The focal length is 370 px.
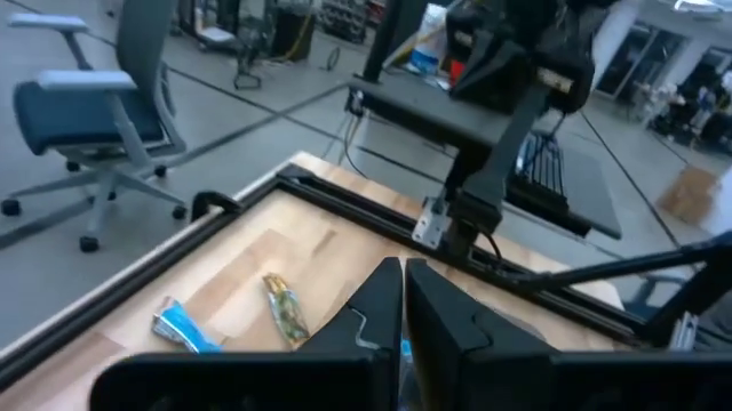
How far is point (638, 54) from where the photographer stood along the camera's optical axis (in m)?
4.928

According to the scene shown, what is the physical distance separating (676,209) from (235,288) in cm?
447.9

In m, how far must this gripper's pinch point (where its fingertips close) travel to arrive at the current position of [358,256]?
0.532

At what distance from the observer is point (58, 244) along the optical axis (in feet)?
4.820

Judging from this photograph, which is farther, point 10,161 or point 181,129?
point 181,129

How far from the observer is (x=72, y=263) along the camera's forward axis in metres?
1.420

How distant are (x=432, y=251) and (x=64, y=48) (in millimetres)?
3743

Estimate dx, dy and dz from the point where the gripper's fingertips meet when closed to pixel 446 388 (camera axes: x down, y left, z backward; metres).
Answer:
(0.013, -0.004, 0.043)

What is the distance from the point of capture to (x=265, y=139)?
106.42 inches

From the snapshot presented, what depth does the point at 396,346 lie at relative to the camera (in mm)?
62

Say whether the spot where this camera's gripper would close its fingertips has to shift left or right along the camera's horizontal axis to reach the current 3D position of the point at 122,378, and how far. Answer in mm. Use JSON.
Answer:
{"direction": "left", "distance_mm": 33}

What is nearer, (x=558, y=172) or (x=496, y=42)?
(x=496, y=42)

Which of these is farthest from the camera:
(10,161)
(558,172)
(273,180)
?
(10,161)

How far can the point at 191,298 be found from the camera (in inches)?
18.69

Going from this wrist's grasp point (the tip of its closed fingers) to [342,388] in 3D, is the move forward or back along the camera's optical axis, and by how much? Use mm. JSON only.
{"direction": "back", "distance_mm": 74}

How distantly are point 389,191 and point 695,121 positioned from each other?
20.418ft

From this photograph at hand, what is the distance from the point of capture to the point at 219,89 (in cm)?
320.7

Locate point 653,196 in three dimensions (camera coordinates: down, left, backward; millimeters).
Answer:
(-124, -2958, -3813)

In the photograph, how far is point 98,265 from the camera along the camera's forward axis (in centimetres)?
144.1

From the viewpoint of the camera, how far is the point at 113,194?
5.657 feet

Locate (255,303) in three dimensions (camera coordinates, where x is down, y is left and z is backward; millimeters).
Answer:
(127, 153, -498)

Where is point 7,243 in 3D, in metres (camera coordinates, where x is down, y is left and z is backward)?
(0.135, 1.395, -1.414)

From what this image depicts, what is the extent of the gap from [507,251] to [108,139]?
1.427 m

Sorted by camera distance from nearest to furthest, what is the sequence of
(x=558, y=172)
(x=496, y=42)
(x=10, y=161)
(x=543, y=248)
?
1. (x=496, y=42)
2. (x=558, y=172)
3. (x=10, y=161)
4. (x=543, y=248)

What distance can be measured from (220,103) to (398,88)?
2.375m

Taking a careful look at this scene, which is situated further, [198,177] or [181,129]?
[181,129]

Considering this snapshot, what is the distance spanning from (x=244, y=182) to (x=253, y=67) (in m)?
2.157
